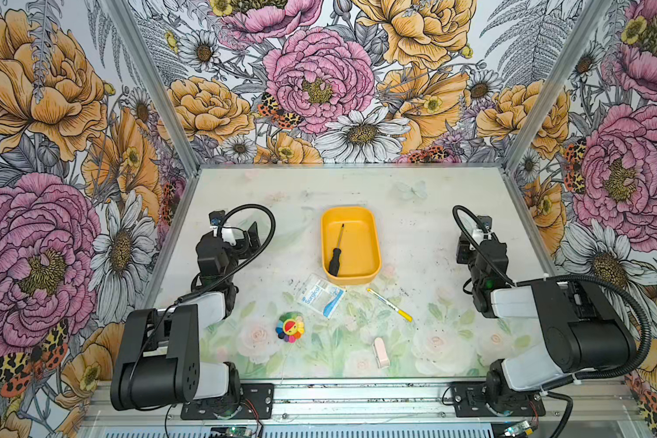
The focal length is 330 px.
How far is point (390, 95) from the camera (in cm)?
106.2
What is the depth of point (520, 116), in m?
1.123
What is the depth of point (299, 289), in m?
0.927
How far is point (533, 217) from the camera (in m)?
1.149
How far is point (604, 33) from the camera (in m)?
0.842
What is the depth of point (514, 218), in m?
1.108
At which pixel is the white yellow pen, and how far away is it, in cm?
(403, 313), 88.6 cm
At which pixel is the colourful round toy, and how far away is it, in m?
(290, 327), 0.849 m
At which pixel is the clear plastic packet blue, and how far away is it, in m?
(320, 295), 0.914 m
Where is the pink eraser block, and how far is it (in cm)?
(383, 358), 79.1 cm
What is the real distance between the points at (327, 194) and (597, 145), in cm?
77.5
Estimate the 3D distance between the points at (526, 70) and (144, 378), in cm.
116.4
